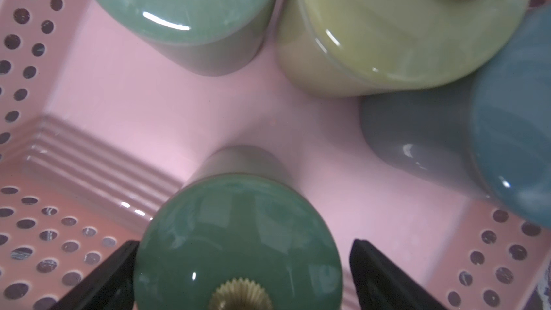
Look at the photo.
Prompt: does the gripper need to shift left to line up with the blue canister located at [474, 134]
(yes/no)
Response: No.

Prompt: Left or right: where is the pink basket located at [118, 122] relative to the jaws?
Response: Left.

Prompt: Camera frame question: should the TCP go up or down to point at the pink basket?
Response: Up.

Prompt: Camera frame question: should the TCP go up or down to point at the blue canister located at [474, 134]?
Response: Up.

